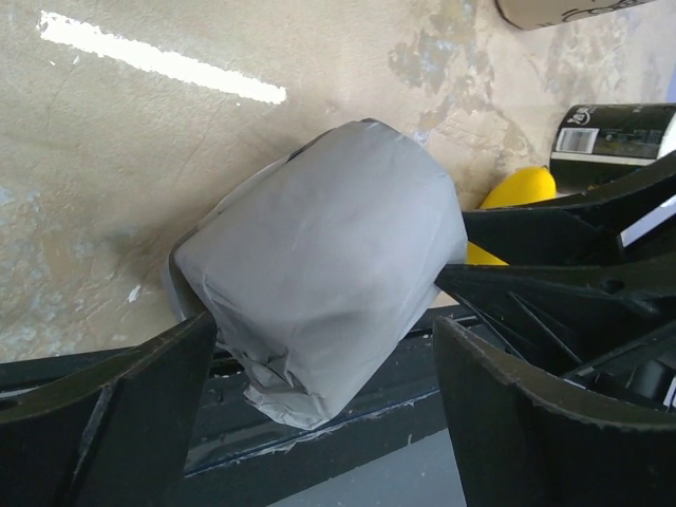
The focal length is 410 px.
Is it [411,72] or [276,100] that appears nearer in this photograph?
[276,100]

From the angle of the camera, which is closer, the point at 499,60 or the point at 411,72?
the point at 411,72

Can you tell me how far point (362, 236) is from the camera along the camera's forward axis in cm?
16.8

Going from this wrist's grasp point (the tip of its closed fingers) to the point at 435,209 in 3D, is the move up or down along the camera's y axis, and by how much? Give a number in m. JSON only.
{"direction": "up", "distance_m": 0.045}

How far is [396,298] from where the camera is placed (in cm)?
17.3

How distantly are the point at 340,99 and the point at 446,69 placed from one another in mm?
105

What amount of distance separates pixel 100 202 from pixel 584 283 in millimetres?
218

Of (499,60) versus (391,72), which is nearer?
(391,72)

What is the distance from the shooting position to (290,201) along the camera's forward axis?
167mm

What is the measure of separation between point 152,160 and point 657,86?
2.367 feet

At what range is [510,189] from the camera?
0.351m

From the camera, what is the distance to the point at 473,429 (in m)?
0.103

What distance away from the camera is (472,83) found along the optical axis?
331 mm

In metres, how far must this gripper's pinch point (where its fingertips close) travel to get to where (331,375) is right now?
0.029

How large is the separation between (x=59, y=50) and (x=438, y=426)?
16.41 inches

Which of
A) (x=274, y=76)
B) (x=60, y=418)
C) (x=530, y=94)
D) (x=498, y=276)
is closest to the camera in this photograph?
(x=60, y=418)

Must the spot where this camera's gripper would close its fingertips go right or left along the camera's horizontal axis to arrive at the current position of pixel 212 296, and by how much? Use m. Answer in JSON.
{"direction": "left", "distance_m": 0.042}

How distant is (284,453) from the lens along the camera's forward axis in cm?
28.9

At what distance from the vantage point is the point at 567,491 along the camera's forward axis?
63mm

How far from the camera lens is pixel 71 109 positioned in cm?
17.0

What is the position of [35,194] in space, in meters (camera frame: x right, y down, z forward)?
(-0.129, -0.026, 0.169)

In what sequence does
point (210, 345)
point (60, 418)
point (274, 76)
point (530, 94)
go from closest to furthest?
1. point (60, 418)
2. point (210, 345)
3. point (274, 76)
4. point (530, 94)

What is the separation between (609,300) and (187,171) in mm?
204

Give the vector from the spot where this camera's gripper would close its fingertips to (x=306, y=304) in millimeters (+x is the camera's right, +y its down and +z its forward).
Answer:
(-6, -6, 9)

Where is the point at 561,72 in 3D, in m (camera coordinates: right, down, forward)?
(0.221, -0.188, 0.416)

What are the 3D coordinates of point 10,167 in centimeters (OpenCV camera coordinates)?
(-13.3, -3.6, 16.2)

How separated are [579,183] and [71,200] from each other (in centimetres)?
45.5
